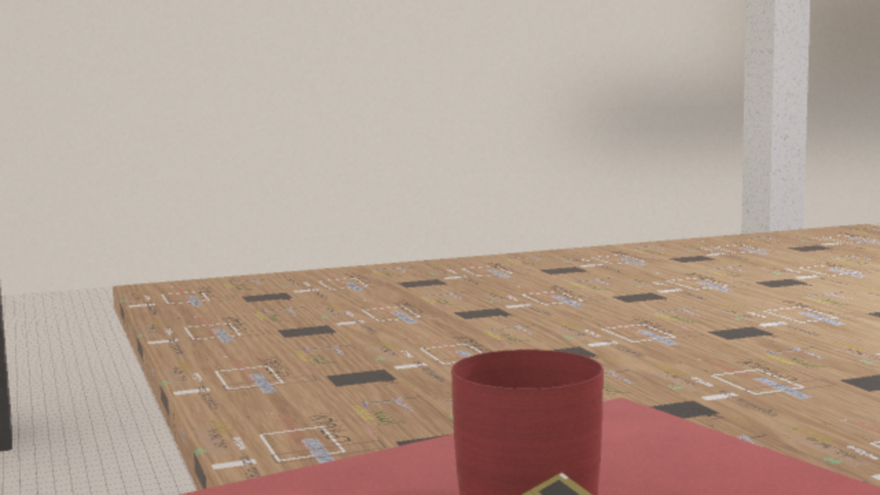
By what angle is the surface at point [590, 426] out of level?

88°

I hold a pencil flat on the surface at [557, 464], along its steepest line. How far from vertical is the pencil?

3°

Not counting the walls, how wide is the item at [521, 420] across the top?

8.5 cm

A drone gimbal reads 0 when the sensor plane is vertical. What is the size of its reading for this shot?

9°

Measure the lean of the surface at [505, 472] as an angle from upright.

3°

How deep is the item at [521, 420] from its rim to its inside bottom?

8.0 cm

